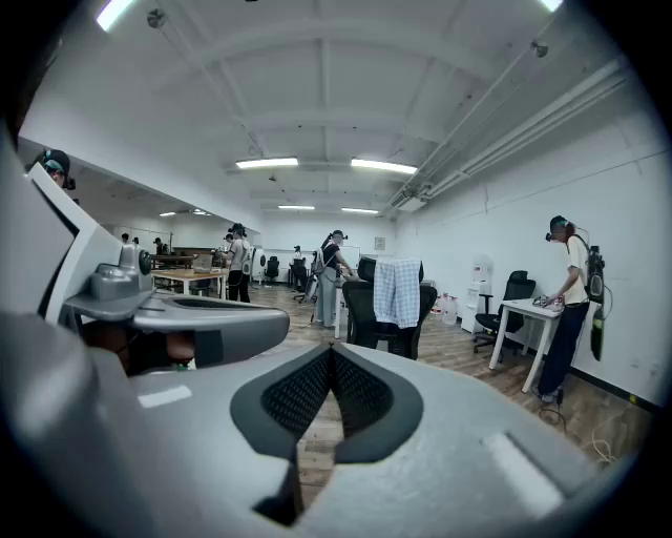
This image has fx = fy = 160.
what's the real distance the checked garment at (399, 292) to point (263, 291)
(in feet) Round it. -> 15
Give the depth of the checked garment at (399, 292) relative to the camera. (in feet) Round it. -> 2
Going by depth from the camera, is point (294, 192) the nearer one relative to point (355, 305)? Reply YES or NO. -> NO
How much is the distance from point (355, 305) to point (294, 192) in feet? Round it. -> 17
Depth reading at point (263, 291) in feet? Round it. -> 15
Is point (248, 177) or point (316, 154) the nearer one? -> point (316, 154)
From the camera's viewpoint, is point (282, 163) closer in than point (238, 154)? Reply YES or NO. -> YES
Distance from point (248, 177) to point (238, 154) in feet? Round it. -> 3
